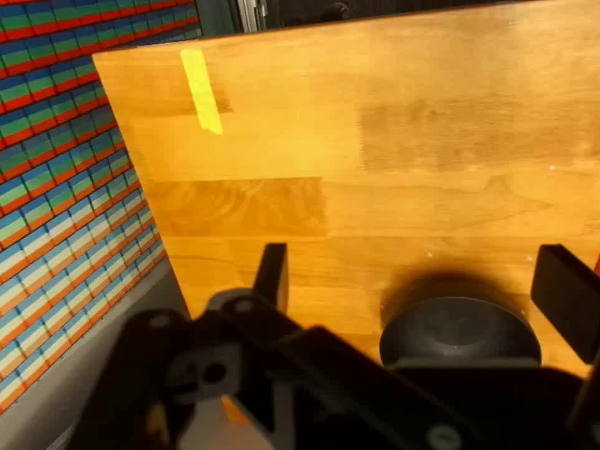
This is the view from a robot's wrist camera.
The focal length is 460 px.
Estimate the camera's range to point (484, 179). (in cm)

About 44.5 cm.

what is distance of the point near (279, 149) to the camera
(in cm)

About 49.4 cm.

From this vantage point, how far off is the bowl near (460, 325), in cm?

About 54.5 cm.

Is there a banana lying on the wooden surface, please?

No, there isn't.

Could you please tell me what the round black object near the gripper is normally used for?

It looks like a bowl, which is normally used for holding food or other items.

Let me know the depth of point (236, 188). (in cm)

About 53.6 cm.

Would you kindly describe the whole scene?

A black robotic gripper is over a light wooden tabletop, with a dark round bowl between its fingers. A strip of yellow tape is stuck near the far left corner of the table. To the left is a surface with a repeating pattern of red, green, blue and white blocks.

